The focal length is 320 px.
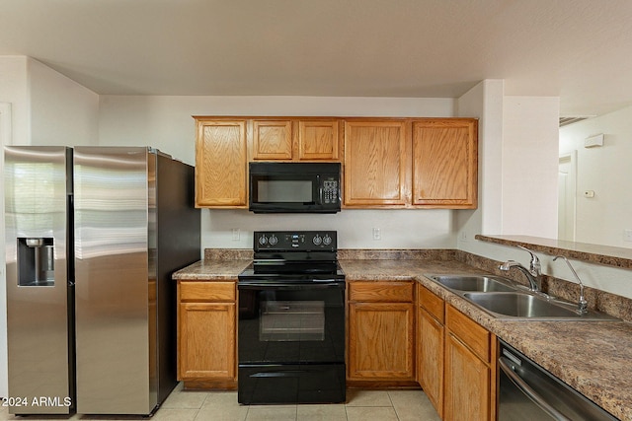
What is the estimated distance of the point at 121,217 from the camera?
6.89ft

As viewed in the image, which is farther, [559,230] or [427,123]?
[559,230]

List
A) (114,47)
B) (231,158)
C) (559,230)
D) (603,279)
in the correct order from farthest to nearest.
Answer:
(559,230) > (231,158) > (114,47) > (603,279)

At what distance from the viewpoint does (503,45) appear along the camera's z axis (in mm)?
2080

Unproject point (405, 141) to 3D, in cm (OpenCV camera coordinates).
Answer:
(77, -59, 274)

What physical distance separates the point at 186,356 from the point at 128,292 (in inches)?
26.0

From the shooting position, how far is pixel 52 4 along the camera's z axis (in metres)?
1.68

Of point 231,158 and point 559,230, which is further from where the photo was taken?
point 559,230

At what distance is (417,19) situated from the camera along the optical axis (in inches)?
70.7

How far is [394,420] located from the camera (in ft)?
6.99

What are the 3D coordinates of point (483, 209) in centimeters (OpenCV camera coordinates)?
(141, -1, 268)

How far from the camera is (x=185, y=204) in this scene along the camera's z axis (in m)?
2.69

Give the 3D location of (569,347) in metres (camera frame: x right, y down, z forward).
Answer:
(0.92, 0.50, 1.16)

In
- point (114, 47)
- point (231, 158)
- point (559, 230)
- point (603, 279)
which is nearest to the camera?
point (603, 279)

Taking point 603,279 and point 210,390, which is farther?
point 210,390

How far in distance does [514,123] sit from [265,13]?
2.54m

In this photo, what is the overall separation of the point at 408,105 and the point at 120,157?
8.13ft

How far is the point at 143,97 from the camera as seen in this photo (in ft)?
9.97

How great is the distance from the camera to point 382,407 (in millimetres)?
2275

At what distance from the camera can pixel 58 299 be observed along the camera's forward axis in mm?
2109

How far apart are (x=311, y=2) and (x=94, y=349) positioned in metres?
2.53

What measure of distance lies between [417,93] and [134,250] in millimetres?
2673

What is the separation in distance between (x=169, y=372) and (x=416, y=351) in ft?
6.09
